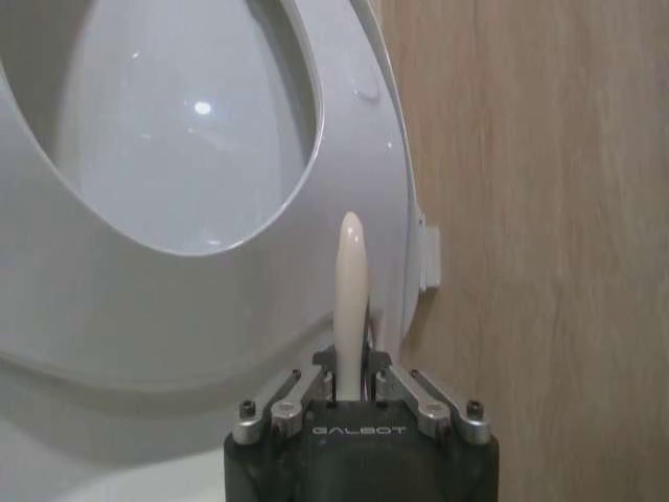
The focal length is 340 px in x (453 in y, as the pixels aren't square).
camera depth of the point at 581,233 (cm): 43
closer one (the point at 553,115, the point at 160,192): point at 160,192
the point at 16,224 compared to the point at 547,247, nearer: point at 16,224
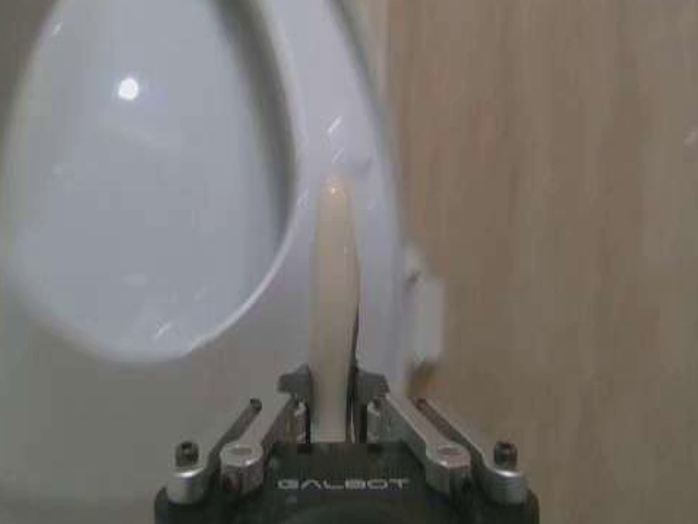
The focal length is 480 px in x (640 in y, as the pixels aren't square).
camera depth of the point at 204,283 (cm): 36
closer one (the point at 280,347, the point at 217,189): point at 280,347
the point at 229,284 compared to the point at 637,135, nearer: point at 229,284
